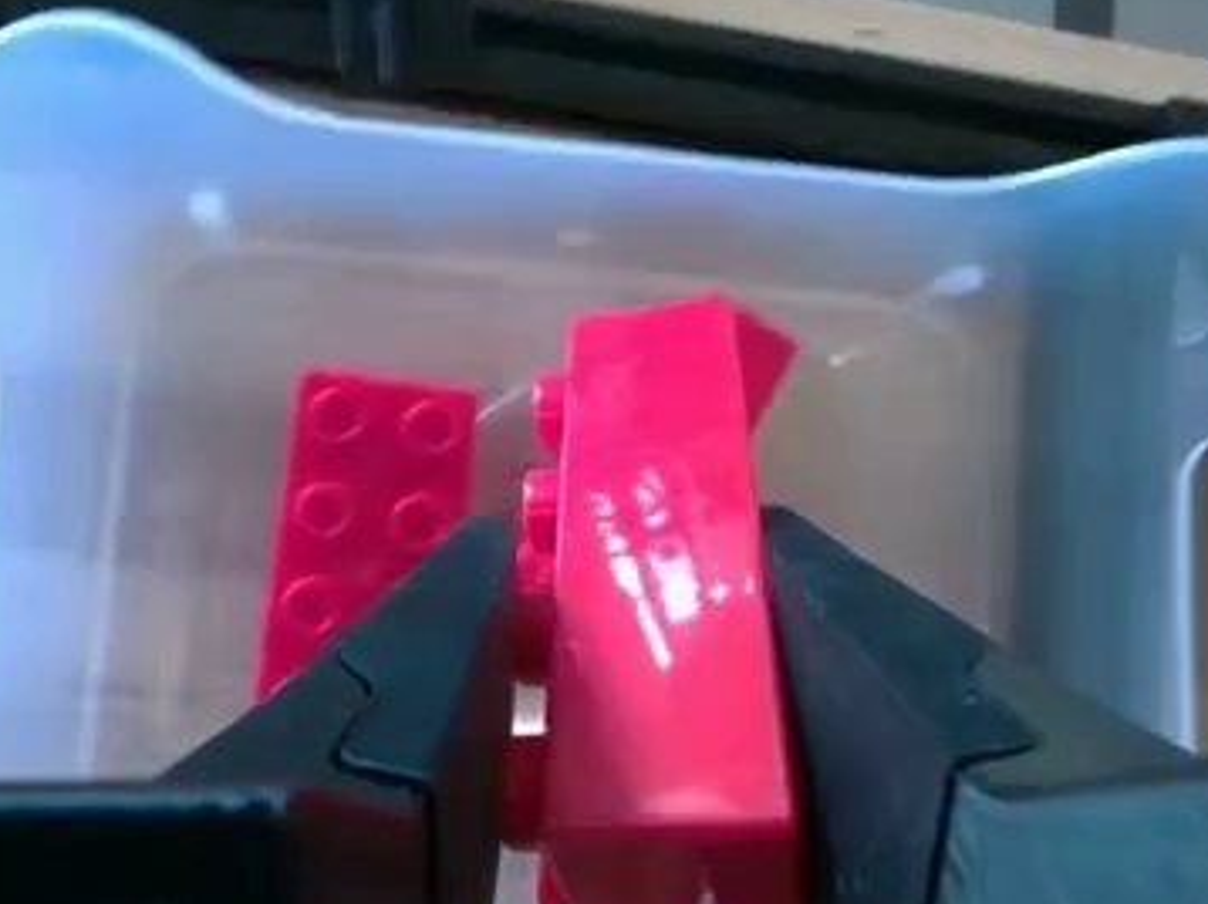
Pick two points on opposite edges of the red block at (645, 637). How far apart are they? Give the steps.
True size ≈ 1.8 cm
Endpoints: (547, 641), (773, 633)
Apparent size = √((773 - 547)² + (641 - 633)²) = 226 px
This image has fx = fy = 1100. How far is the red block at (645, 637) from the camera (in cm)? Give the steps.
Depth = focal length · true size / apparent size = 1100 · 1.8 / 226 = 8.8 cm
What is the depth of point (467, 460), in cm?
19.0
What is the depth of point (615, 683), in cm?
8.6
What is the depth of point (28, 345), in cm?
21.0
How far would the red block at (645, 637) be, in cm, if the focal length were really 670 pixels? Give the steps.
Depth = focal length · true size / apparent size = 670 · 1.8 / 226 = 5.3 cm
